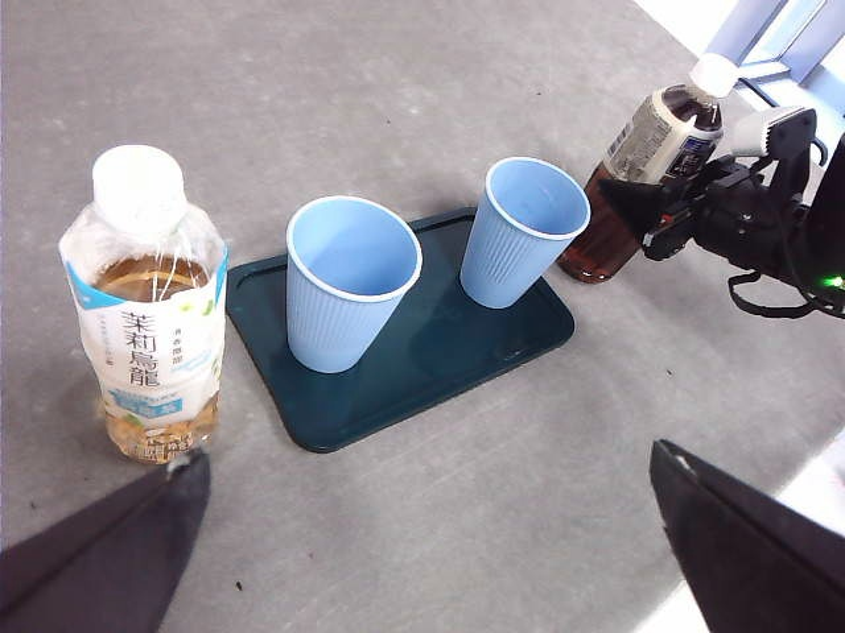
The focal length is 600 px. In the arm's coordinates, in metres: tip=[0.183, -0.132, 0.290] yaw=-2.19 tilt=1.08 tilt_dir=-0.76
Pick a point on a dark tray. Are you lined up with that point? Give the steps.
Dark tray: pixel (444, 343)
Spot straight below the gripper: below the image
Error right in the image ≈ 0.076 m
Error up in the image ≈ 0.238 m
Image right, in the arm's axes = (cos(yaw), sin(yaw)) = (cos(-2.19), sin(-2.19)) = (-0.580, -0.814)
Image up, in the arm's axes = (-sin(yaw), cos(yaw)) = (0.814, -0.580)
Move = error right × image right + error up × image up = 0.076 × (-0.580, -0.814) + 0.238 × (0.814, -0.580) = (0.150, -0.200) m
New position = tip + move = (0.183, -0.132) + (0.150, -0.200) = (0.333, -0.332) m
Distance to move = √(0.150² + (-0.200)²) = 0.250 m
Lined up (within 0.02 m)? 0.250 ≥ 0.02, so no
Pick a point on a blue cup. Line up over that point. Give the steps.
Blue cup: pixel (532, 211)
Spot straight below the gripper: below the image
Error right in the image ≈ 0.134 m
Error up in the image ≈ 0.331 m
Image right, in the arm's axes = (cos(yaw), sin(yaw)) = (cos(-2.19), sin(-2.19)) = (-0.580, -0.814)
Image up, in the arm's axes = (-sin(yaw), cos(yaw)) = (0.814, -0.580)
Move = error right × image right + error up × image up = 0.134 × (-0.580, -0.814) + 0.331 × (0.814, -0.580) = (0.192, -0.301) m
New position = tip + move = (0.183, -0.132) + (0.192, -0.301) = (0.375, -0.433) m
Distance to move = √(0.192² + (-0.301)²) = 0.357 m
Lined up before moving (within 0.02 m)? 0.357 ≥ 0.02, so no
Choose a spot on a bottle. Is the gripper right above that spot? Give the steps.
Bottle: pixel (145, 257)
Spot straight below the gripper: below the image
Error right in the image ≈ -0.097 m
Error up in the image ≈ 0.116 m
Image right, in the arm's axes = (cos(yaw), sin(yaw)) = (cos(-2.19), sin(-2.19)) = (-0.580, -0.814)
Image up, in the arm's axes = (-sin(yaw), cos(yaw)) = (0.814, -0.580)
Move = error right × image right + error up × image up = -0.097 × (-0.580, -0.814) + 0.116 × (0.814, -0.580) = (0.151, 0.012) m
New position = tip + move = (0.183, -0.132) + (0.151, 0.012) = (0.334, -0.120) m
Distance to move = √(0.151² + 0.012²) = 0.151 m
Lined up (within 0.02 m)? 0.151 ≥ 0.02, so no
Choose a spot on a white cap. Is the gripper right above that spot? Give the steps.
White cap: pixel (139, 187)
Spot straight below the gripper: below the image
Error right in the image ≈ -0.098 m
Error up in the image ≈ 0.123 m
Image right, in the arm's axes = (cos(yaw), sin(yaw)) = (cos(-2.19), sin(-2.19)) = (-0.580, -0.814)
Image up, in the arm's axes = (-sin(yaw), cos(yaw)) = (0.814, -0.580)
Move = error right × image right + error up × image up = -0.098 × (-0.580, -0.814) + 0.123 × (0.814, -0.580) = (0.157, 0.008) m
New position = tip + move = (0.183, -0.132) + (0.157, 0.008) = (0.340, -0.124) m
Distance to move = √(0.157² + 0.008²) = 0.157 m
Lined up (within 0.02 m)? 0.157 ≥ 0.02, so no
